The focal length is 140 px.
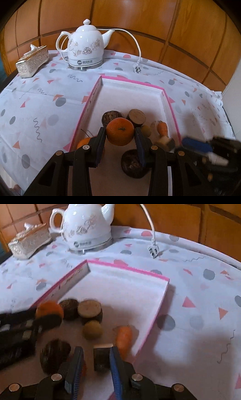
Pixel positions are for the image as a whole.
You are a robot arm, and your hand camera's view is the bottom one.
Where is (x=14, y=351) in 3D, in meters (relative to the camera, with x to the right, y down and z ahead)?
(-0.072, 0.034, 0.071)

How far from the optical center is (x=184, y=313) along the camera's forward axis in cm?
22.1

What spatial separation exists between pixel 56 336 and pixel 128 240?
0.381 metres

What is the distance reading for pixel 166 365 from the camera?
0.162 m

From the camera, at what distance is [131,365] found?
3.69 inches

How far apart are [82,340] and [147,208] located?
1.414 ft

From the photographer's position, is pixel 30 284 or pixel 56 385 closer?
pixel 56 385

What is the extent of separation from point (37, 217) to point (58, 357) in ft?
2.657

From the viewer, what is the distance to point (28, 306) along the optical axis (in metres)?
0.256

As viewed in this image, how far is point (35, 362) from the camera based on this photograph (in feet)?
0.535

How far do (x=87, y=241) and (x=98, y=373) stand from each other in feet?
1.164

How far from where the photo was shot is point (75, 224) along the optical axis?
33.8 cm

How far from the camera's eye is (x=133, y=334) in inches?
7.63

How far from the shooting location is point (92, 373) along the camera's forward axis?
0.155 meters

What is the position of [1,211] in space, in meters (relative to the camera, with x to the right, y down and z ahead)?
(-0.908, -0.792, 0.649)

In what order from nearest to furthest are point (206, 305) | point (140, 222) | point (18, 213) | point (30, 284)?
point (206, 305)
point (30, 284)
point (140, 222)
point (18, 213)

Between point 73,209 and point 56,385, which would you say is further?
point 73,209
